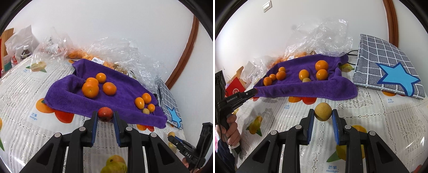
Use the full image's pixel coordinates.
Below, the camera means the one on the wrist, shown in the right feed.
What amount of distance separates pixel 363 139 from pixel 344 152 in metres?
0.053

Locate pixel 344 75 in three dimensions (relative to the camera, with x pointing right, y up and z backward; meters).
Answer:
(0.067, 0.047, -0.242)

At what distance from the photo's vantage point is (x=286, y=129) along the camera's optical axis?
143mm

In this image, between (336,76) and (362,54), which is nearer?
(336,76)

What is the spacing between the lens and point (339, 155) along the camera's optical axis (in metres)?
0.091

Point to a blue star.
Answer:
(392,68)

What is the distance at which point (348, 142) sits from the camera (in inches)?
2.35

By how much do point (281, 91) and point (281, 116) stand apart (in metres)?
0.071

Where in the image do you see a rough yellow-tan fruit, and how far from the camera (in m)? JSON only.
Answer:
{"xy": [323, 111], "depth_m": 0.110}

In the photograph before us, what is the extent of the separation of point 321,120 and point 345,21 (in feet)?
1.053

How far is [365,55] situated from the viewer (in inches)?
9.32

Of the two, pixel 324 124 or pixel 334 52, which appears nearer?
pixel 324 124

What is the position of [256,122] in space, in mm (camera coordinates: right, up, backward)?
(-185, -91, -160)

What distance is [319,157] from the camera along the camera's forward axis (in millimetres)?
94

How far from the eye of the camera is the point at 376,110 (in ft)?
0.432

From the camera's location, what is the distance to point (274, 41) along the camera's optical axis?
46.3cm

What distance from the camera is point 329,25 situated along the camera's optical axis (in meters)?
0.231

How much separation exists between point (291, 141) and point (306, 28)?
0.553 m

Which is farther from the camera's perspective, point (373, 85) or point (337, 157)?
point (373, 85)
